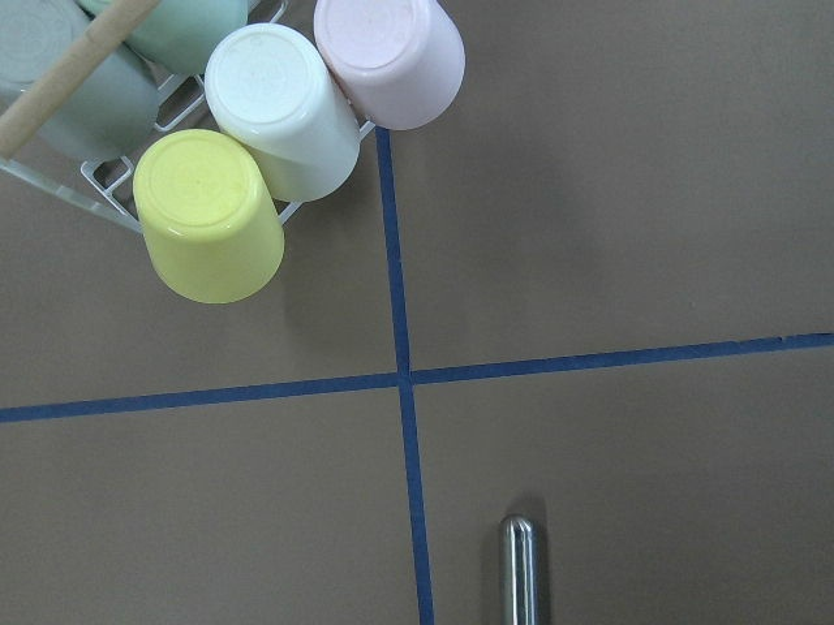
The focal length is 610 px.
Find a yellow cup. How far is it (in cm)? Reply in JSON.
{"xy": [213, 228], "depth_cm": 27.9}
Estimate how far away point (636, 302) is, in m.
0.425
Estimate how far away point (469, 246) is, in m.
0.430
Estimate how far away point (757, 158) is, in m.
0.432
